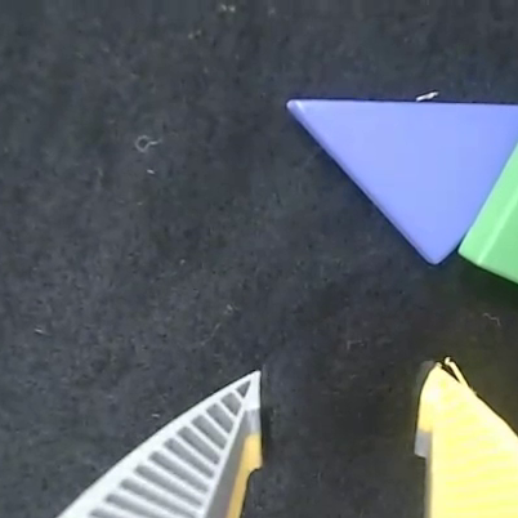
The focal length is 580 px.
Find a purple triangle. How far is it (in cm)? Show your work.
Location: (428, 161)
Endpoints: (408, 239), (412, 103)
Size in the image = √((412 − 408)² + (239 − 103)²) = 136 px
Actual size ≈ 2.9 cm
Distance from the camera = focal length × actual size / size in the image = 580 × 2.9 / 136 = 12.4 cm
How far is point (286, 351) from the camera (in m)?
0.142
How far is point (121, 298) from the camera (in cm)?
13.9
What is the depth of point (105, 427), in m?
0.146
